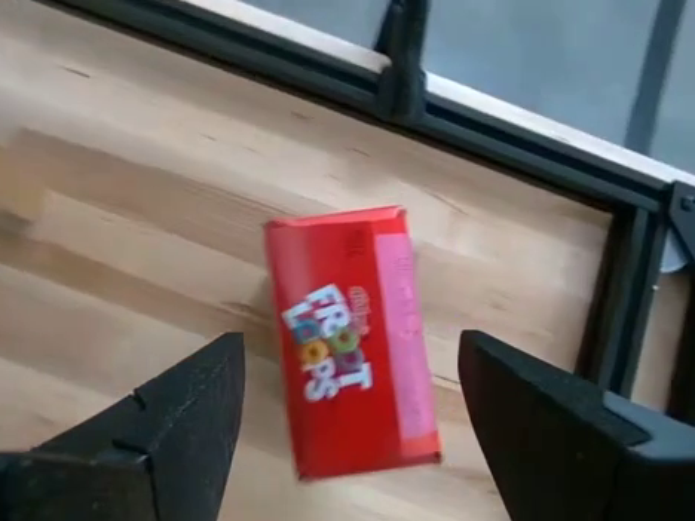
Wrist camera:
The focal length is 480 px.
(1) Estimate the left/right move needed to align the gripper with the black frame rail at x=526, y=149. Answer in mm. Reply in plain English.
Solution: About 111 mm right.
(2) How far apart are the fingertips and the red box at x=351, y=342 in mm? Reply in plain English.
Solution: The red box at x=351, y=342 is 23 mm away.
(3) Range to the black frame rail at x=526, y=149 in mm? Reply in plain English.
Solution: Estimated at 271 mm.
